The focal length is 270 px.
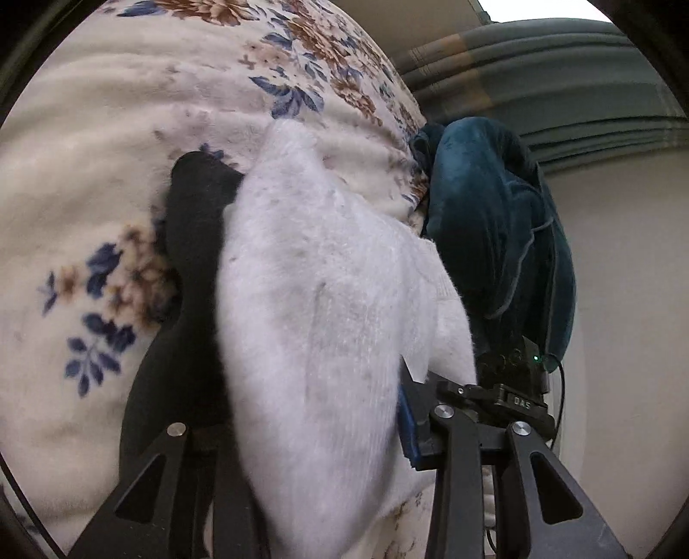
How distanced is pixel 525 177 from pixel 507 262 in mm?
384

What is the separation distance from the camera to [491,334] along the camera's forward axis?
487mm

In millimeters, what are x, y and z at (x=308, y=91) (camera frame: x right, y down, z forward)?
(-45, -236, 246)

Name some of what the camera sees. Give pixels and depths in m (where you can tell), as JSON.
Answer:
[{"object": "white knit garment", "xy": [319, 310], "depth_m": 0.095}, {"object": "floral blanket", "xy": [108, 181]}, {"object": "dark teal garment", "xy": [487, 215], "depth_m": 0.398}, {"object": "black cloth", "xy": [190, 275], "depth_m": 0.101}]

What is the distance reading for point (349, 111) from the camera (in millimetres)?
311

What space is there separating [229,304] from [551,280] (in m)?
0.738

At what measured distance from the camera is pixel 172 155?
11.8cm

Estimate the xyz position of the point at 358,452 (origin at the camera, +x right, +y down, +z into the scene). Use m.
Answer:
(0.005, 0.061, 0.085)

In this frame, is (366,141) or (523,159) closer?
(366,141)

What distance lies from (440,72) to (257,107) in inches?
38.77

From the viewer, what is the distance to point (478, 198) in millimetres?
399

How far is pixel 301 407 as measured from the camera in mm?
78

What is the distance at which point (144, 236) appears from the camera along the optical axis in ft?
0.341

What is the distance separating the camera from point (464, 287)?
446 millimetres

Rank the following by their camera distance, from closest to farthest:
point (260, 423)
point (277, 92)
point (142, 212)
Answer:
point (260, 423)
point (142, 212)
point (277, 92)

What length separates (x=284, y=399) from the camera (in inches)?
2.98

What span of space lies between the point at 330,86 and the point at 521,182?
1.706 feet

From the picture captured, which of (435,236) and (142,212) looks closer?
(142,212)
